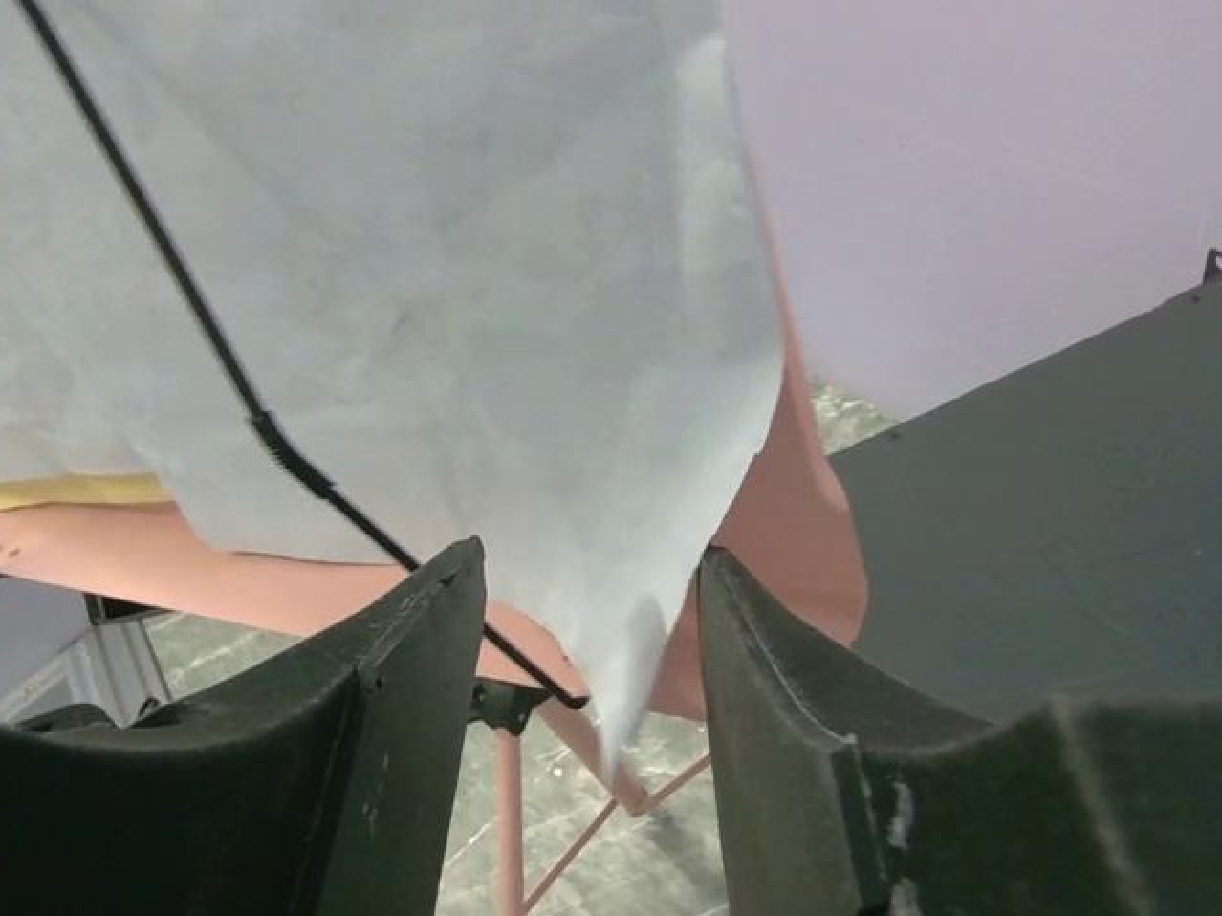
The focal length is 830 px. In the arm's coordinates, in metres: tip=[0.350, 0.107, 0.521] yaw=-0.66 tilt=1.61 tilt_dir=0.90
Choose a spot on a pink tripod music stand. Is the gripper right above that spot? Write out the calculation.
Pink tripod music stand: at (117, 551)
Spot straight below the gripper: (644, 657)
Error right in the picture ≈ -0.203 m
Error up in the picture ≈ 0.087 m
Picture right, in the arm's axes = (cos(yaw), sin(yaw)) = (cos(-0.66), sin(-0.66)) = (0.790, -0.613)
Picture up, in the arm's axes = (-sin(yaw), cos(yaw)) = (0.613, 0.790)
Move = error right · picture right + error up · picture up = -0.203 · (0.790, -0.613) + 0.087 · (0.613, 0.790) = (-0.107, 0.193) m
Goal = tip + move = (0.350, 0.107) + (-0.107, 0.193) = (0.243, 0.300) m
Distance to move = √((-0.107)² + 0.193²) = 0.221 m
Lined up (within 0.02 m)? 0.221 ≥ 0.02, so no
